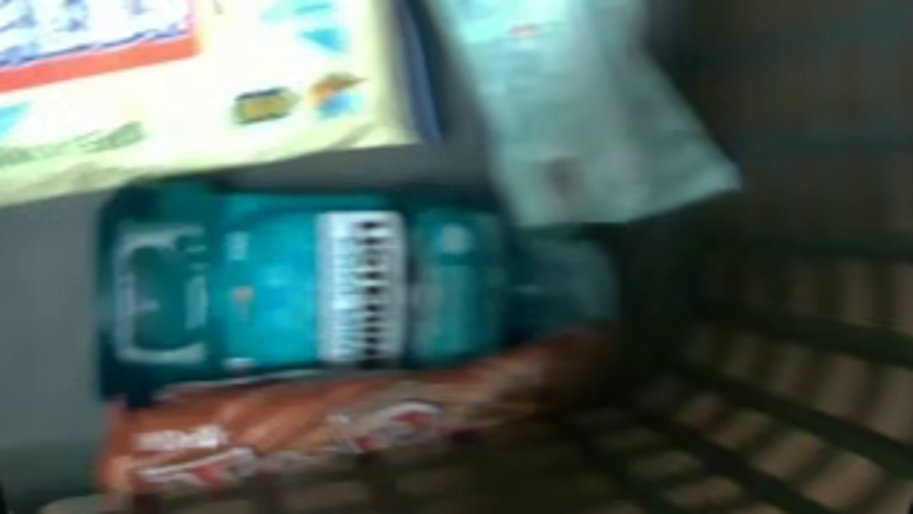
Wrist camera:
Which side should I shove the teal pack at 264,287 from, left or right, so it slides out of the frame across the closer side edge?
Answer: Right.
If objects are stored in an array ordered by image column, with index 0 at the left, which gets index 0: the teal pack or the packet at 33,4?
Answer: The packet.
Moving sideways at a steady speed, the packet at 33,4 would exit the picture quickest by heading which way, left or right?
Answer: Left.
